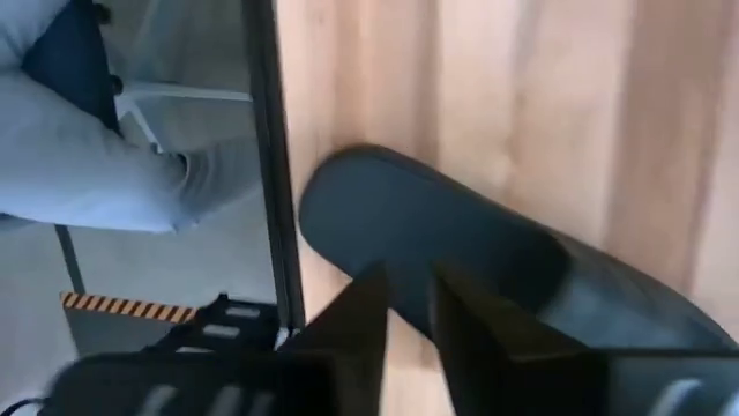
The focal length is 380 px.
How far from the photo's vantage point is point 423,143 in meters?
0.216

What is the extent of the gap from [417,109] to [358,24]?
0.057m

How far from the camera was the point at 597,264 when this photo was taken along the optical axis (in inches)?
6.85

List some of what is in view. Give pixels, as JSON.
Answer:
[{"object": "black slide", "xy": [462, 260]}]

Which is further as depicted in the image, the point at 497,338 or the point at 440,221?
the point at 440,221

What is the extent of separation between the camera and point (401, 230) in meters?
0.205

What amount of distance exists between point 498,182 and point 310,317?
0.164 m

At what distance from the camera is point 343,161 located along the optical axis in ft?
0.671

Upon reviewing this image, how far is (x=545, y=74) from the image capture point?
190 mm

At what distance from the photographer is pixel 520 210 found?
0.211 metres

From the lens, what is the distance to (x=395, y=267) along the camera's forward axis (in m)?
0.212

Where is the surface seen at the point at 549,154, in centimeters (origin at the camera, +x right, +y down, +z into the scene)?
(9.1, -2.9, 19.9)

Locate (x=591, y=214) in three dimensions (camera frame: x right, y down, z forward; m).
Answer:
(0.116, 0.003, 0.202)

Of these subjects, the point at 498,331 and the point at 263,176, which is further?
the point at 263,176

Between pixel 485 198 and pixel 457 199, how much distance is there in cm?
2.8

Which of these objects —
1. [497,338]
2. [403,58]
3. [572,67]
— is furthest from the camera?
[403,58]

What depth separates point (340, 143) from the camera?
0.229 m
